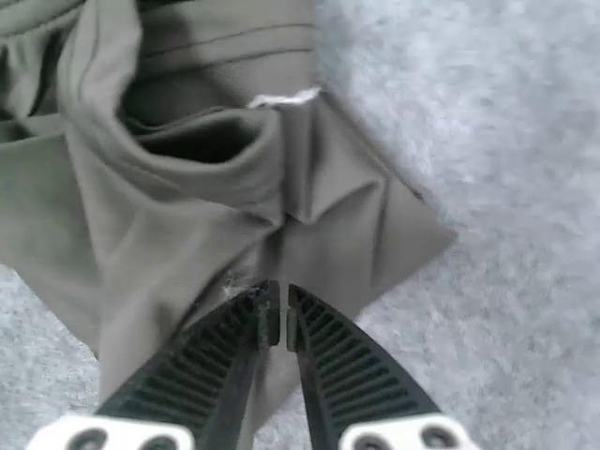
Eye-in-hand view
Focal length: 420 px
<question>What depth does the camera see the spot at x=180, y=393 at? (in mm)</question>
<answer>85mm</answer>
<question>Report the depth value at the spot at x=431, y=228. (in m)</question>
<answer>0.168m</answer>
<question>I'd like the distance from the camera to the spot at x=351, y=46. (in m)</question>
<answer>0.156m</answer>
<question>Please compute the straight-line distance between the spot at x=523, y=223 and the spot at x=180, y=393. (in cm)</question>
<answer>15.0cm</answer>
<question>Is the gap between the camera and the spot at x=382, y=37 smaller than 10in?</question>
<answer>yes</answer>
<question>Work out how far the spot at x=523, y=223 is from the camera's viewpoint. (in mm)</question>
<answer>176mm</answer>
